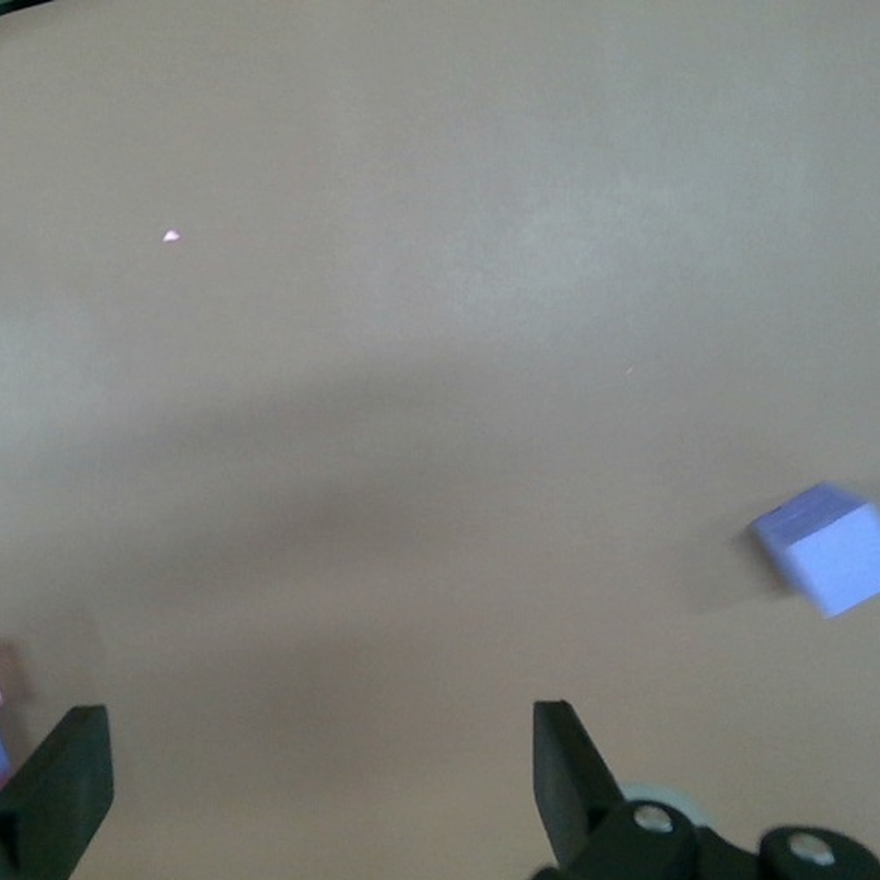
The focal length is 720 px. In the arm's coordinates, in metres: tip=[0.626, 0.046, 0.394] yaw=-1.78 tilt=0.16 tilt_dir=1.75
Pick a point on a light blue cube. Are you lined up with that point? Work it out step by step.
Light blue cube: at (830, 541)
Where the gripper would land: (427, 435)
Error right in the image: about 0.269 m
Error up in the image: about -0.060 m
Image right, in the arm's axes = (cos(yaw), sin(yaw)) = (cos(-1.78), sin(-1.78)) = (-0.208, -0.978)
Image up, in the arm's axes = (-sin(yaw), cos(yaw)) = (0.978, -0.208)
Move = error right * image right + error up * image up = 0.269 * (-0.208, -0.978) + (-0.060) * (0.978, -0.208) = (-0.115, -0.251) m
New position = tip + move = (0.626, 0.046) + (-0.115, -0.251) = (0.511, -0.205) m
Length of the move = sqrt((-0.115)^2 + (-0.251)^2) = 0.276 m
Lined up (within 0.02 m)? 0.276 >= 0.02, so no
